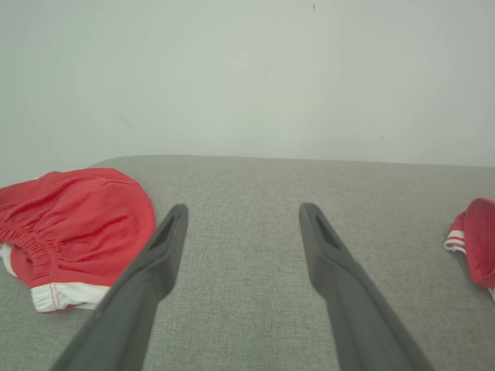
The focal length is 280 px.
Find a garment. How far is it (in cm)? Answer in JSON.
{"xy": [65, 223], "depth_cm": 25.9}
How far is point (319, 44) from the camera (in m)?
0.538
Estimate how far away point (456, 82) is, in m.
0.555
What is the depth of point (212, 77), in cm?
57.6
